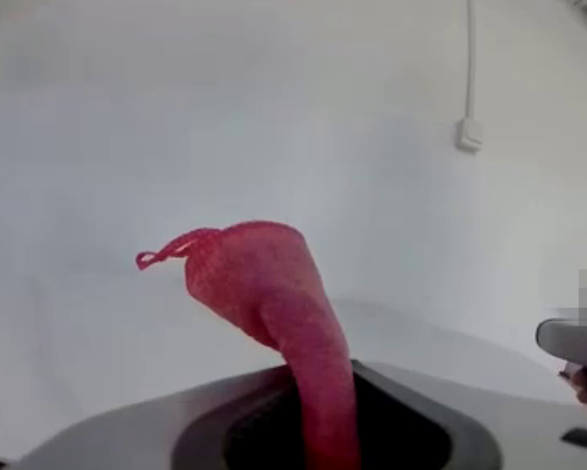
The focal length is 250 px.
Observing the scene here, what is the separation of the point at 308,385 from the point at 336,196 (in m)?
0.631

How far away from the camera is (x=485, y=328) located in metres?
0.714

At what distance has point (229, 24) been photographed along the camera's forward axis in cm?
63.6

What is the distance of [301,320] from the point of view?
0.093 m

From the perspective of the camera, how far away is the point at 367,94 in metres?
0.658

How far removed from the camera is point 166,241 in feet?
2.230

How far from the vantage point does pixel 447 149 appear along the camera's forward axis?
671mm

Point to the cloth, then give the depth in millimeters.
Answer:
(290, 352), 88 millimeters

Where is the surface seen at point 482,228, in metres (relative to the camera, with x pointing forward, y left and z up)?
(0.689, -0.616, 0.026)

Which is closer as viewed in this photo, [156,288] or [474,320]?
[156,288]

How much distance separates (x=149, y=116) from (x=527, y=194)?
1273mm

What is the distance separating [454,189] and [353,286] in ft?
1.433

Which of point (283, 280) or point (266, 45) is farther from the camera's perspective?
point (266, 45)

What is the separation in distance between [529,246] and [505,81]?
0.631 metres

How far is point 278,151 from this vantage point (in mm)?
668

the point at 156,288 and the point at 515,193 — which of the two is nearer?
the point at 156,288

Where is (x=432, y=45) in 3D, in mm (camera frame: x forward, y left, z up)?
(642, -437, 634)

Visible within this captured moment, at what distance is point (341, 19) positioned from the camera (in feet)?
2.090
